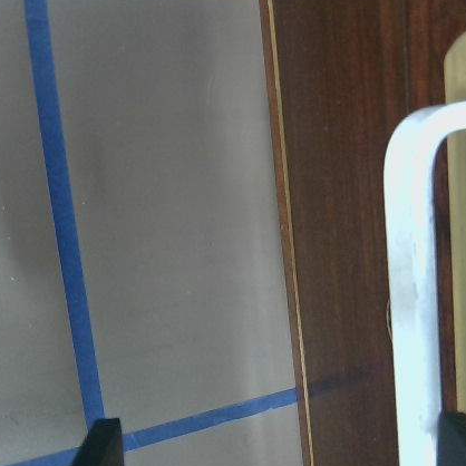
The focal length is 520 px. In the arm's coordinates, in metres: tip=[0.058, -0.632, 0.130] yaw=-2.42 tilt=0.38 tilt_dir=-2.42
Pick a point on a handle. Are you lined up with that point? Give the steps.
Handle: pixel (415, 142)
Where the gripper would land: (170, 323)
Gap right in the image ≈ 0.030 m
Gap up in the image ≈ 0.086 m
Image right, in the arm's axes = (cos(yaw), sin(yaw)) = (cos(-2.42), sin(-2.42)) = (-0.751, -0.661)
Image up, in the arm's axes = (-sin(yaw), cos(yaw)) = (0.661, -0.751)
Move = gap right * image right + gap up * image up = 0.030 * (-0.751, -0.661) + 0.086 * (0.661, -0.751) = (0.034, -0.084) m
Target = tip + move = (0.058, -0.632) + (0.034, -0.084) = (0.092, -0.716) m
Length of the move = sqrt(0.034^2 + (-0.084)^2) = 0.091 m
Lined up (within 0.02 m)? 0.091 >= 0.02, so no
